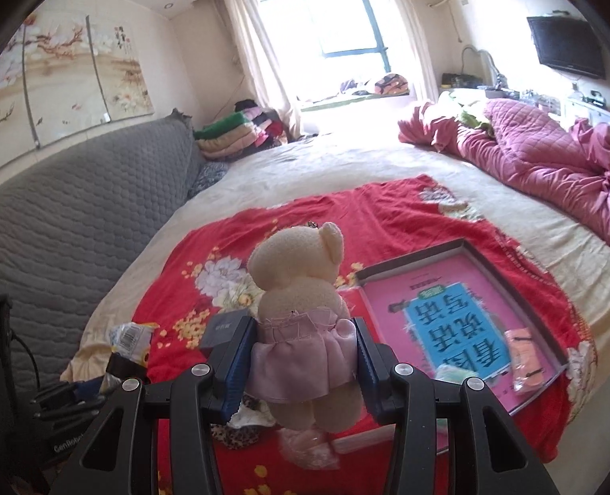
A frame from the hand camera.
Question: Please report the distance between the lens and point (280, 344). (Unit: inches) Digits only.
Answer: 3.7

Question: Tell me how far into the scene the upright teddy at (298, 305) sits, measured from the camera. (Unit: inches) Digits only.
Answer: 4.0

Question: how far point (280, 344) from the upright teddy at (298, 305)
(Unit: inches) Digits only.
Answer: 0.7

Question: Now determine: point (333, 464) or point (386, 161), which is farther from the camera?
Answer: point (386, 161)

